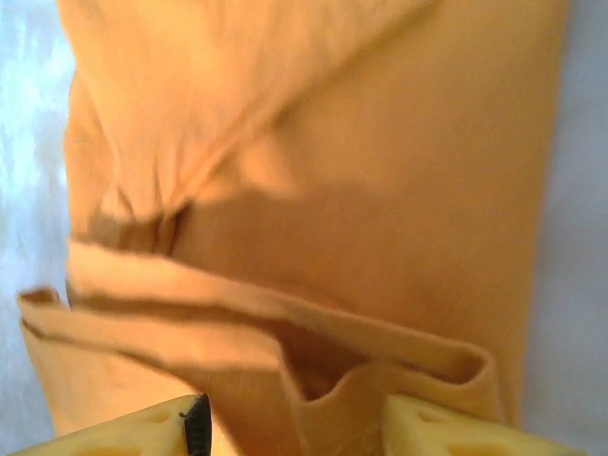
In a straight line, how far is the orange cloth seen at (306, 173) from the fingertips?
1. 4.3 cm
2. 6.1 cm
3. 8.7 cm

2

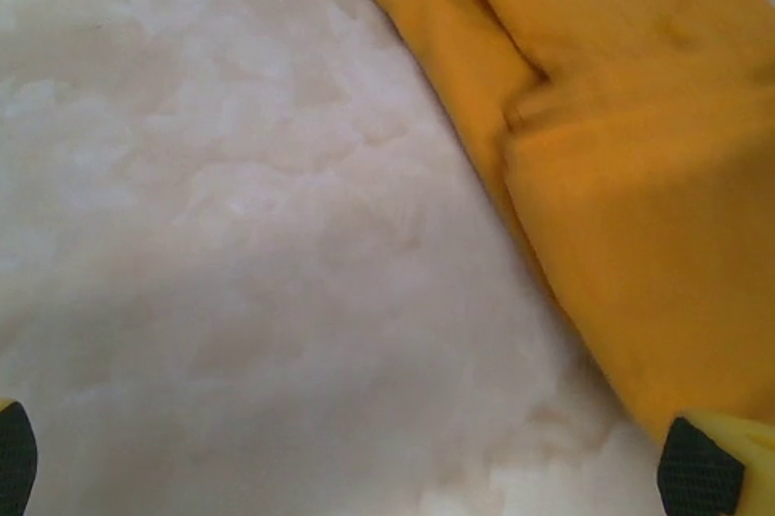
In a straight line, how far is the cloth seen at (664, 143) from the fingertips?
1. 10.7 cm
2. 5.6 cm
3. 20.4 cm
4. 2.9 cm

3

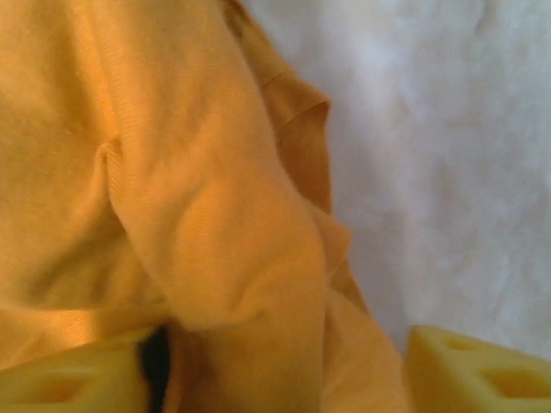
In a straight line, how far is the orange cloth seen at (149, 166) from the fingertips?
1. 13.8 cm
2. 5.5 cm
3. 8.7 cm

2

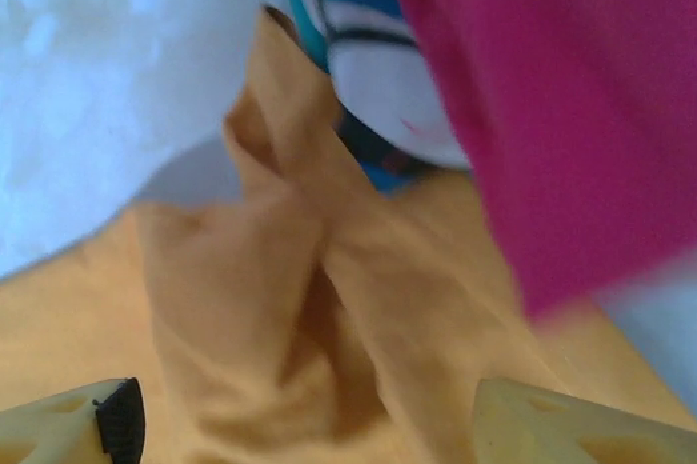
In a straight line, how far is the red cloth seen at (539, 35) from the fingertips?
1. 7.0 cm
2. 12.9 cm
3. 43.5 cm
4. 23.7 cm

1

